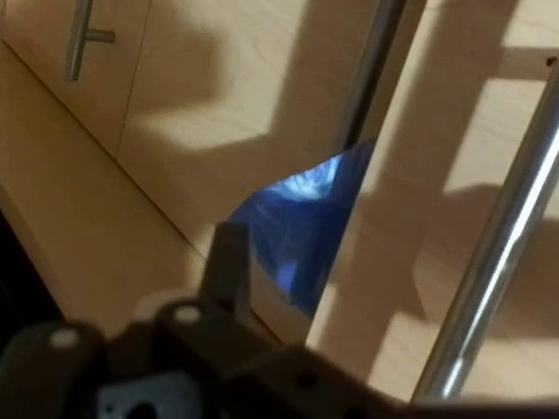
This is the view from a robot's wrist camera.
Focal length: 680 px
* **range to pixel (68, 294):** 14.8 inches
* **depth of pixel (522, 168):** 6.2 inches
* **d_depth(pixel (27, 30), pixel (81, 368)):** 21.7 inches
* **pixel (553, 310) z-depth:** 7.3 inches
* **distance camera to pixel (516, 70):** 7.5 inches
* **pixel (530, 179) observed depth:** 6.1 inches
